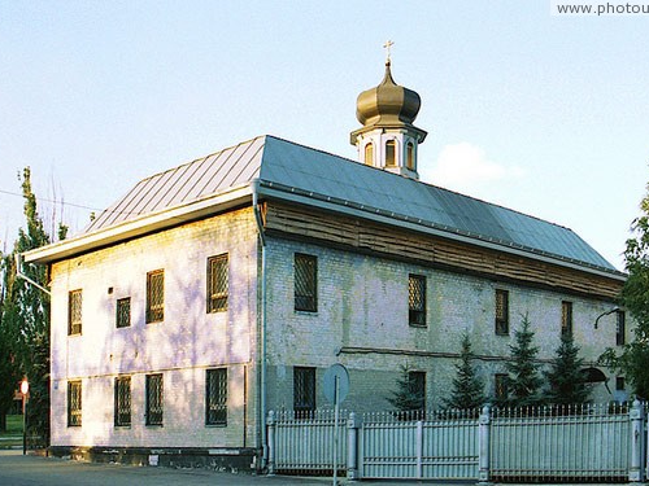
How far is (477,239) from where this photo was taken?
29.2 metres

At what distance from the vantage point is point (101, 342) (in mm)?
29143

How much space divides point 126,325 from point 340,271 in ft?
23.5

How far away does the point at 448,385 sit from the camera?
92.5 feet

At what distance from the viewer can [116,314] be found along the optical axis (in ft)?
93.5

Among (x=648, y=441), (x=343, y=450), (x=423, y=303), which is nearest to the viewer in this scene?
(x=648, y=441)

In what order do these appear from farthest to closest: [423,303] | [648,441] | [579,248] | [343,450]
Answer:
[579,248] > [423,303] > [343,450] > [648,441]

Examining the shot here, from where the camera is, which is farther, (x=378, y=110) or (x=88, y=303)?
(x=378, y=110)

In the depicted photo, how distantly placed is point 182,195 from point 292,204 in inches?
207

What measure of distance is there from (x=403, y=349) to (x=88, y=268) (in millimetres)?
10526

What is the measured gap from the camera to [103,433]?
28.4m

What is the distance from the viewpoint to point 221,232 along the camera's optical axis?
24.6 m

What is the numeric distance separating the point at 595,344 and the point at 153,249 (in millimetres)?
18000

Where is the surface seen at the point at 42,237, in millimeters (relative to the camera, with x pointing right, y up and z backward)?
(-14760, 272, -49623)

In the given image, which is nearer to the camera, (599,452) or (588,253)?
(599,452)

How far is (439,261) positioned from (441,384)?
3.69 m

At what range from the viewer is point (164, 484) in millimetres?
20049

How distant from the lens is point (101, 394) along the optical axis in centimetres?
2873

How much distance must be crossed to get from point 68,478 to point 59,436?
9.75m

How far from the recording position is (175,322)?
25.8 metres

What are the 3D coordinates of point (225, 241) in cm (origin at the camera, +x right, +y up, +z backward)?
(-257, 3, -2442)

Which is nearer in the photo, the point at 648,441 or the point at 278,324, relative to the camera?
the point at 648,441

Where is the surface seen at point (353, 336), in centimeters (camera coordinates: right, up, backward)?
(78, -251, -2525)
